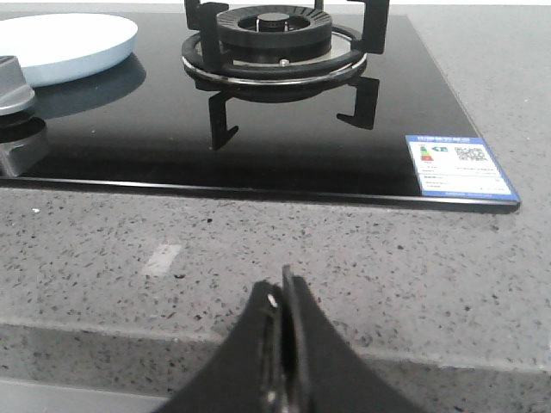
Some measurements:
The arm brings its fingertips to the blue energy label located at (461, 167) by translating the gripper 10.0cm right, 0.3cm up and 13.0cm forward.
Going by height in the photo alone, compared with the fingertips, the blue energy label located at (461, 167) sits higher.
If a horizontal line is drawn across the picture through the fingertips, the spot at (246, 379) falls below it.
